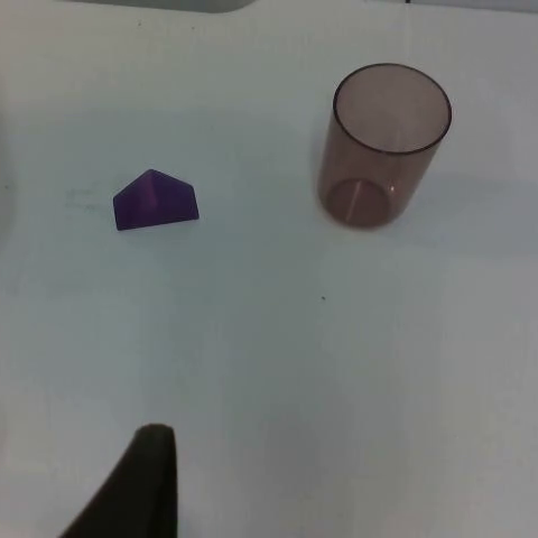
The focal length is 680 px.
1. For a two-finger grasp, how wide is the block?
approx. 3.9 cm
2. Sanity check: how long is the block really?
approx. 5.9 cm
